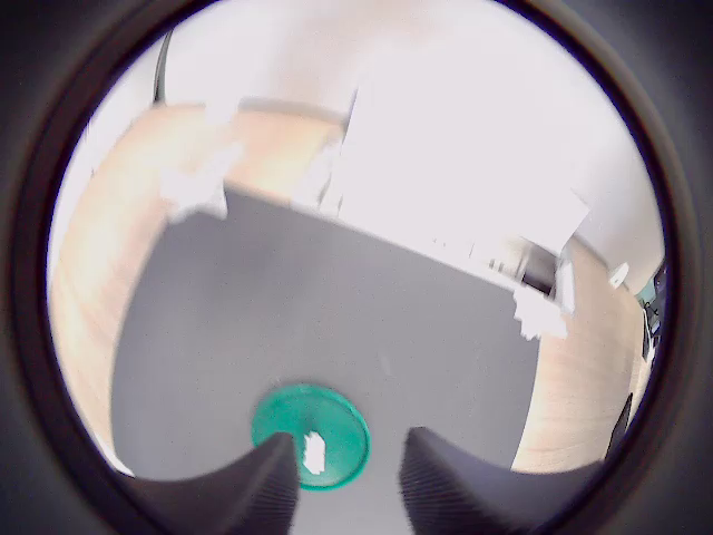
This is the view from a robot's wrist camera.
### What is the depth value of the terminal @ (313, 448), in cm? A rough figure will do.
19 cm

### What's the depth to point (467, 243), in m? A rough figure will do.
0.34 m

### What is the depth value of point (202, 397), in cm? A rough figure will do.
19 cm

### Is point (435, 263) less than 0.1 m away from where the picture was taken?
no

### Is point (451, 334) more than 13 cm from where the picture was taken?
yes

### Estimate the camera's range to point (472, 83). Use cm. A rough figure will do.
22 cm

